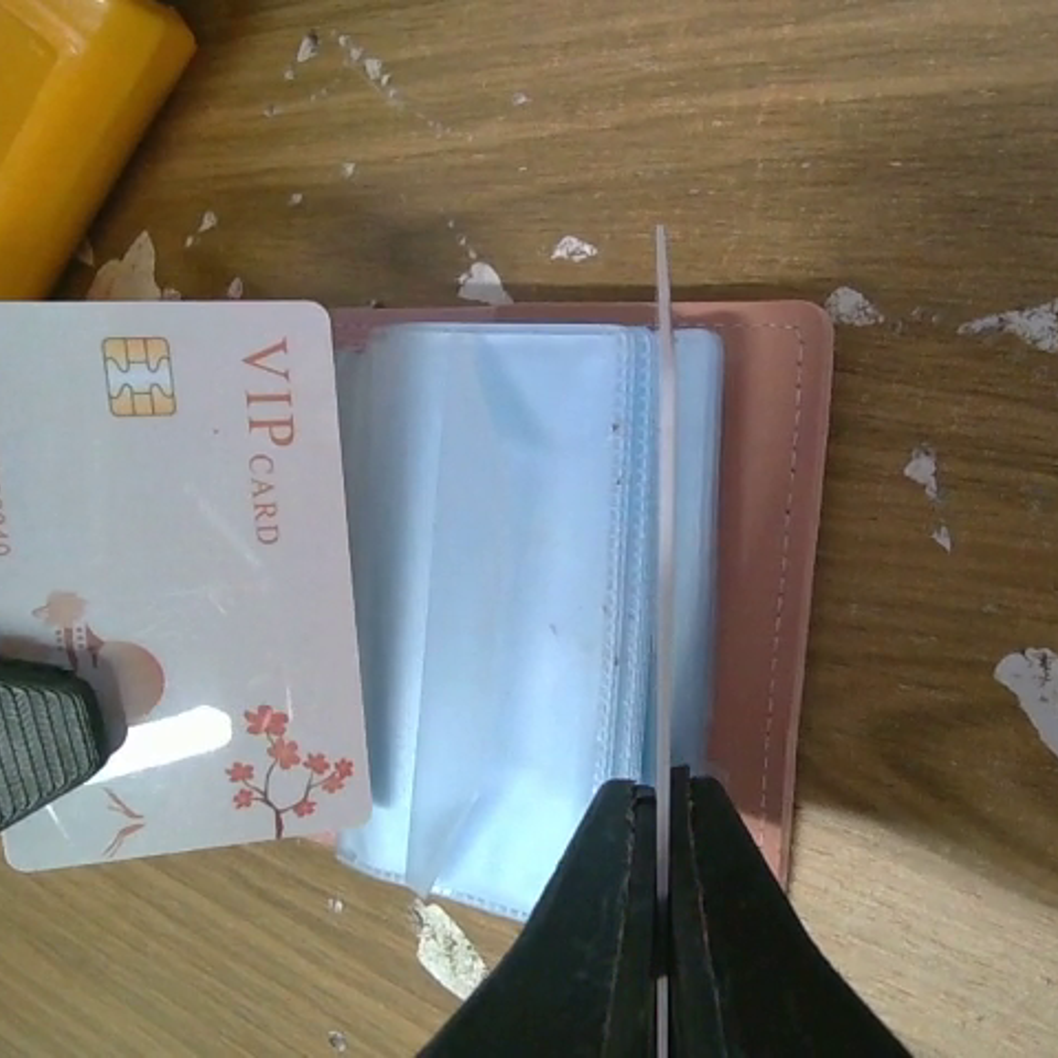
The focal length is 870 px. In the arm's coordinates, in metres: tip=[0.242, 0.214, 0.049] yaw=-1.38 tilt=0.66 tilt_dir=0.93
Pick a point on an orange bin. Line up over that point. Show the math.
Orange bin: pixel (60, 82)
Spot straight below the gripper: (778, 754)
Offset right in the picture ≈ -0.120 m
Offset up in the picture ≈ 0.117 m
Picture right, in the arm's axes = (cos(yaw), sin(yaw)) = (cos(-1.38), sin(-1.38)) = (0.190, -0.982)
Picture up, in the arm's axes = (-sin(yaw), cos(yaw)) = (0.982, 0.190)
Move = offset right × picture right + offset up × picture up = -0.120 × (0.190, -0.982) + 0.117 × (0.982, 0.190) = (0.092, 0.140) m
Target = tip + move = (0.242, 0.214) + (0.092, 0.140) = (0.334, 0.354) m
Length of the move = √(0.092² + 0.140²) = 0.168 m
Already lined up (within 0.02 m)? 0.168 ≥ 0.02, so no
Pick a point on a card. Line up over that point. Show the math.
Card: pixel (148, 501)
Spot straight below the gripper: (778, 754)
Offset right in the picture ≈ -0.080 m
Offset up in the picture ≈ 0.039 m
Picture right, in the arm's axes = (cos(yaw), sin(yaw)) = (cos(-1.38), sin(-1.38)) = (0.190, -0.982)
Picture up, in the arm's axes = (-sin(yaw), cos(yaw)) = (0.982, 0.190)
Move = offset right × picture right + offset up × picture up = -0.080 × (0.190, -0.982) + 0.039 × (0.982, 0.190) = (0.023, 0.086) m
Target = tip + move = (0.242, 0.214) + (0.023, 0.086) = (0.265, 0.300) m
Length of the move = √(0.023² + 0.086²) = 0.089 m
Already lined up (within 0.02 m)? 0.089 ≥ 0.02, so no
